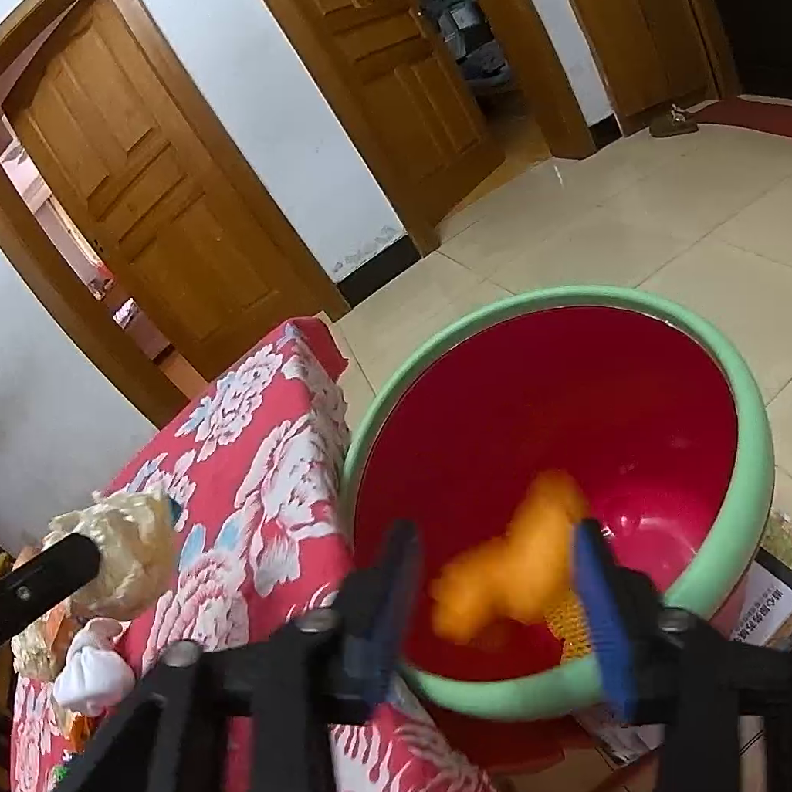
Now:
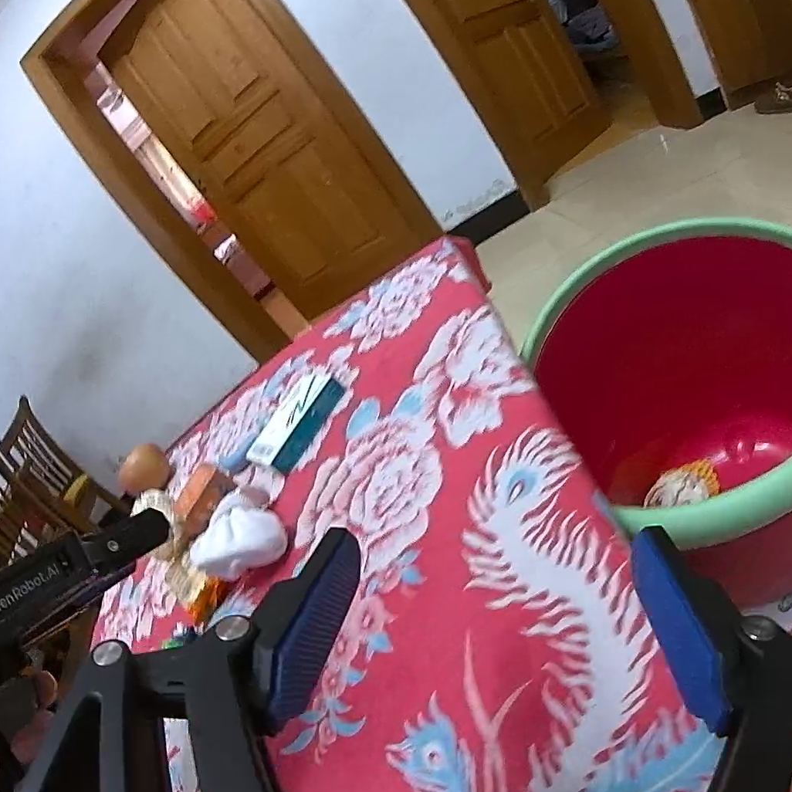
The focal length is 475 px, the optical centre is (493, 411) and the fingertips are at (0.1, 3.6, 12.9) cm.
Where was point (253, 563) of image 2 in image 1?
[105, 703]
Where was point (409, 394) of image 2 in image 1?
[229, 523]
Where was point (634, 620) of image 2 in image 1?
out of view
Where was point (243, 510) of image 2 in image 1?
[91, 650]
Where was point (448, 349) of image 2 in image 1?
[266, 469]
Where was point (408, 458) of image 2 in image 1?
[223, 603]
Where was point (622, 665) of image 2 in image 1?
out of view
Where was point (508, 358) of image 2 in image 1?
[315, 488]
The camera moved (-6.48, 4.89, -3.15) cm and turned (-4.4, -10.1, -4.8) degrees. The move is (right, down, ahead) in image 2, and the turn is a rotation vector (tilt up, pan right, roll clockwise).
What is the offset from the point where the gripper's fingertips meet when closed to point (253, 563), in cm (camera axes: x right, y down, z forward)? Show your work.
In image 1: (105, 703)
Lens distortion: too large to triangulate
Depth ≈ 25.2 cm
Right of the camera ≈ -14.7 cm
Down from the camera ≈ 9.3 cm
From the fingertips = (right, down, depth) − fingertips = (-14.7, 9.3, 25.2) − (0.1, 3.6, 12.9) = (-14.8, 5.7, 12.3) cm
Would closing now pinch that exact spot? no
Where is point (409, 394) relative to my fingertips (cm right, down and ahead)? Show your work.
In image 1: (229, 523)
Lens distortion: too large to triangulate
Depth ≈ 32.0 cm
Right of the camera = (x − centre x) × depth ÷ focal length = (409 − 493) × 32.0 ÷ 475 = -5.7 cm
Down from the camera = (y − centre y) × depth ÷ focal length = (394 − 411) × 32.0 ÷ 475 = -1.1 cm
From the fingertips = (right, down, depth) − fingertips = (-5.7, -1.1, 32.0) − (0.1, 3.6, 12.9) = (-5.8, -4.7, 19.1) cm
Would closing now pinch that exact spot? no
